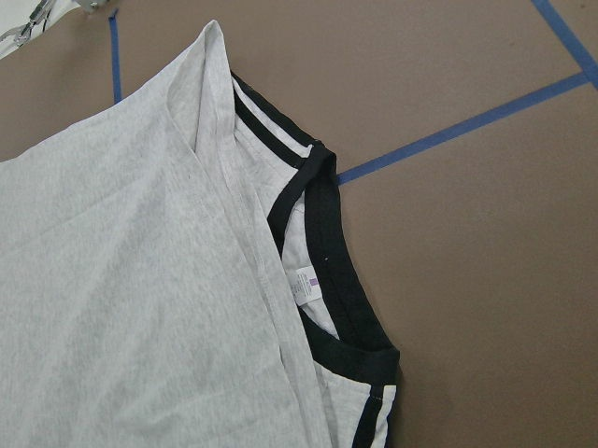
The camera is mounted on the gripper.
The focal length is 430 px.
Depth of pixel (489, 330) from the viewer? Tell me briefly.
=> Approximately 26.4cm.
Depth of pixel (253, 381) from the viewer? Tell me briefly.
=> Approximately 30.5cm.
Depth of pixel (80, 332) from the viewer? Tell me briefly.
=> Approximately 37.6cm.
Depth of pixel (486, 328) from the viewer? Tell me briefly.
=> Approximately 26.5cm.
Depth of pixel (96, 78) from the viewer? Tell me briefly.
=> Approximately 51.1cm.
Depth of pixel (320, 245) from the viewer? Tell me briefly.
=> Approximately 32.5cm.
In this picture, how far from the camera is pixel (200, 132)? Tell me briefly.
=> Close to 40.5cm.
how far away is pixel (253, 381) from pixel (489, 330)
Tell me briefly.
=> Straight line: 16.1cm.
